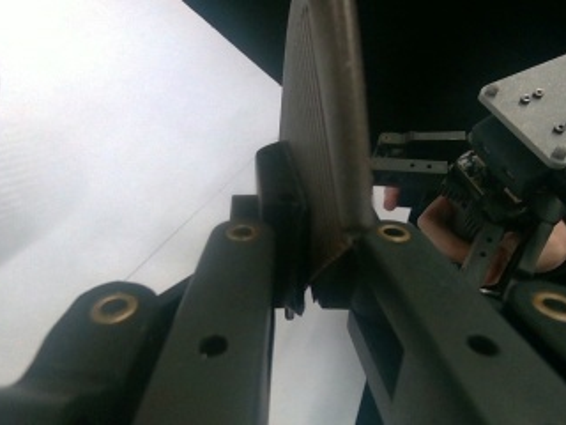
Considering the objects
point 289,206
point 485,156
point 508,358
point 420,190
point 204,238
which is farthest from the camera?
point 204,238

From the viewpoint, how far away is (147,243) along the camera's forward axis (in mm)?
288

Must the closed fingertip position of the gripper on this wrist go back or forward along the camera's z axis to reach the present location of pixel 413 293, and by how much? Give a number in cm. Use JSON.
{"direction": "back", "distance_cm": 4.4}

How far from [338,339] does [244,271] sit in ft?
0.94

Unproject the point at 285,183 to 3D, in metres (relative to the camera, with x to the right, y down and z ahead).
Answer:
(0.001, -0.008, 0.103)

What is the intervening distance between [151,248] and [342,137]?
240 millimetres

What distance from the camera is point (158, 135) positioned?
14.12 inches

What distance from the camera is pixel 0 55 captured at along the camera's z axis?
0.31 metres

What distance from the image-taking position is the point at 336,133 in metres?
0.08

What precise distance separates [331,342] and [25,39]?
15.09 inches

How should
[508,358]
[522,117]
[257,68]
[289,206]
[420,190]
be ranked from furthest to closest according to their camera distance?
[257,68], [420,190], [522,117], [289,206], [508,358]

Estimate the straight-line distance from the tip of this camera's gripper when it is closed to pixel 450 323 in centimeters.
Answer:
5.9

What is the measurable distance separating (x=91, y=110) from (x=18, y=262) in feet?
0.52

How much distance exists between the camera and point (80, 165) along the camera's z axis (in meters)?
0.29

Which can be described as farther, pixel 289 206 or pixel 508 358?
pixel 289 206

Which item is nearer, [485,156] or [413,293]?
[413,293]

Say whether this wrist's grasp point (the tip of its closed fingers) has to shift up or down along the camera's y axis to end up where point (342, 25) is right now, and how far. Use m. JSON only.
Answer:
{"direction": "up", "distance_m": 0.032}

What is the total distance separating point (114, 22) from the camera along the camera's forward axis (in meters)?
0.42

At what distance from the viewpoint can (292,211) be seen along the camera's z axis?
0.308 feet

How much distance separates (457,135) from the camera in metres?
0.25

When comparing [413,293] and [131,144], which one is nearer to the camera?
[413,293]

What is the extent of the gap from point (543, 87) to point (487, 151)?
1.64 inches

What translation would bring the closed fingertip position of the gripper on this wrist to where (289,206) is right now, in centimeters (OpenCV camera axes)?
(0.0, 0.3, -1.4)

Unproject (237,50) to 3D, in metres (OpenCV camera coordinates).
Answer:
(-0.064, -0.228, 0.539)

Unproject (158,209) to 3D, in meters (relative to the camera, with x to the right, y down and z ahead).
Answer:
(-0.102, -0.002, 0.311)

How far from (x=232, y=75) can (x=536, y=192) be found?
381 mm

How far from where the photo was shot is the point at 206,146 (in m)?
0.39
